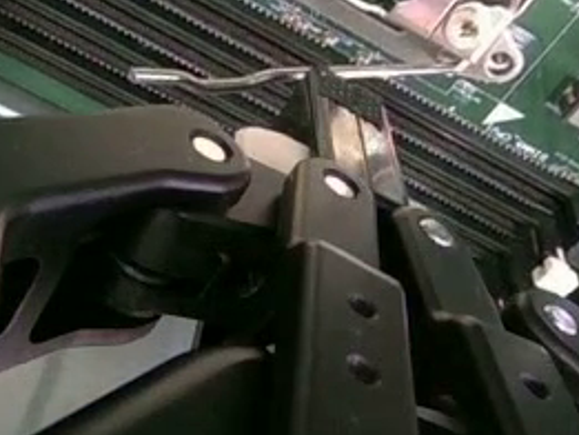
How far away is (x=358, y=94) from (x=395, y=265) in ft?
0.164

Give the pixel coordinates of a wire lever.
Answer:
[220, 78]

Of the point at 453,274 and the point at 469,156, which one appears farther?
the point at 469,156

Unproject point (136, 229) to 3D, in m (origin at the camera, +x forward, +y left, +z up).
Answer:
(0.107, 0.019, -0.001)

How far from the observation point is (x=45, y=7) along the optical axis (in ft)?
0.586

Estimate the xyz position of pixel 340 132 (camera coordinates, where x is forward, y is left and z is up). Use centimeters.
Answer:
(14.6, -0.8, 1.4)

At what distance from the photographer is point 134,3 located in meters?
0.178

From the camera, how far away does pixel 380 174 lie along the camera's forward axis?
0.138 m

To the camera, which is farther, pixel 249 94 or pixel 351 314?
pixel 249 94

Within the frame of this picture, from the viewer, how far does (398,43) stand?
0.180m

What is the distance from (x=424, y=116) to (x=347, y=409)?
0.401 feet

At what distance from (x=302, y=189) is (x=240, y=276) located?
0.046ft

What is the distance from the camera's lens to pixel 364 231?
11.5 cm

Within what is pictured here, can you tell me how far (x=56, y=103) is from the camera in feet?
0.649

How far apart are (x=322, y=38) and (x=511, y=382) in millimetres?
105

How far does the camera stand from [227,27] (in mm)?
181

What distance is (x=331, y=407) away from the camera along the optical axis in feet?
0.254

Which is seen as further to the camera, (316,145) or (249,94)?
(249,94)
